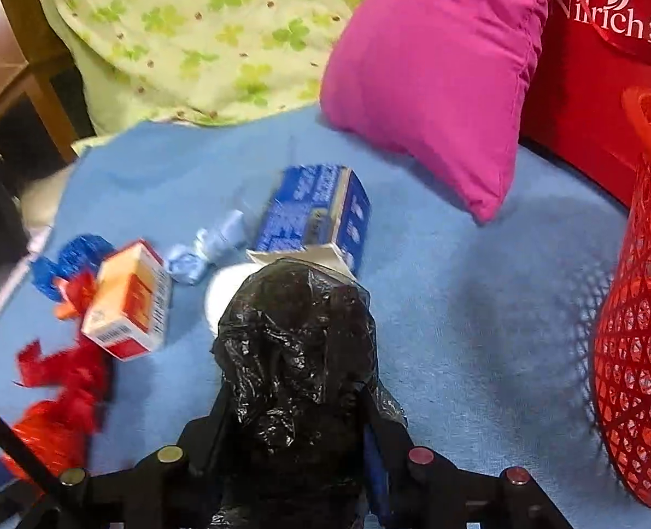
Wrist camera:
**Question:** Depth check: is the point at (282,389) in front of the point at (124,45) from the camera's point of view? Return JSON.
**Answer:** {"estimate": true}

**Question:** Tell me how far into the scene the point at (224,448) sits, measured from the camera. Give it in centimetres. Return JSON.
**Answer:** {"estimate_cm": 8.1}

**Question:** Camera distance of the point at (566,315), in centimetres? Return JSON.
**Answer:** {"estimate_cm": 17.5}

**Question:** Any idea how far the point at (316,528) is from the point at (566,315), in centimetres? Return JSON.
**Answer:** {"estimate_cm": 19.2}

**Question:** Tell me the distance from the viewpoint to the point at (415,504). Give it in centimetres. Return JSON.
**Answer:** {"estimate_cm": 6.1}

**Question:** The point at (316,528) vs the point at (352,42): is the first one farther from the camera? Return JSON.
**Answer:** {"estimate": false}

